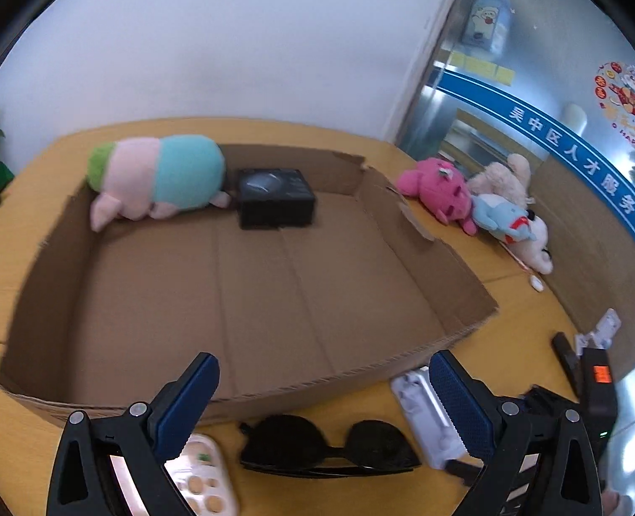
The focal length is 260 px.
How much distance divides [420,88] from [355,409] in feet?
3.872

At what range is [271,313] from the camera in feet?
0.811

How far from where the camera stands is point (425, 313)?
30.9 cm

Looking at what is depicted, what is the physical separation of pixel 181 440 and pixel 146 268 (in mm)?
232

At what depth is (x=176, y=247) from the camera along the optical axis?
0.888 feet

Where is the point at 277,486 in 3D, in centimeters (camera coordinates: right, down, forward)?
(-3.1, 16.9, 13.4)

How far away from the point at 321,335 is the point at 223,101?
0.823m

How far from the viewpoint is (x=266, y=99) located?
0.758 meters

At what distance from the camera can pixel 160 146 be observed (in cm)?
24.4

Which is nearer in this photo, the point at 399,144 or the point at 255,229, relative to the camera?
the point at 255,229

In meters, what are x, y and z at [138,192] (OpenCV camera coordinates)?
(-0.207, -0.080, 0.241)

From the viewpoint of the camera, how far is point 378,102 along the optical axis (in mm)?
904

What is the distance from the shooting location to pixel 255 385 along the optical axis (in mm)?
190

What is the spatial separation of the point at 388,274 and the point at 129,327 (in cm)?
31.7

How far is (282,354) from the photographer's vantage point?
218mm

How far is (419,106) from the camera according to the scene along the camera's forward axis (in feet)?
3.057

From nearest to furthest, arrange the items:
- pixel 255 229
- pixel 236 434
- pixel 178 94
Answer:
pixel 236 434
pixel 255 229
pixel 178 94

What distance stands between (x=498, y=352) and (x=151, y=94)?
1.081 meters

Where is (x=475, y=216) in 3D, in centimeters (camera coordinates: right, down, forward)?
(38.6, -10.8, 54.4)

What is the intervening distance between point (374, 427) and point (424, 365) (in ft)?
0.289

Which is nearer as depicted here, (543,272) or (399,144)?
(543,272)

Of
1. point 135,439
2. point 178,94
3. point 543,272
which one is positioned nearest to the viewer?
point 135,439

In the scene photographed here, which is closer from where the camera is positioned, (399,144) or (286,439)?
(286,439)
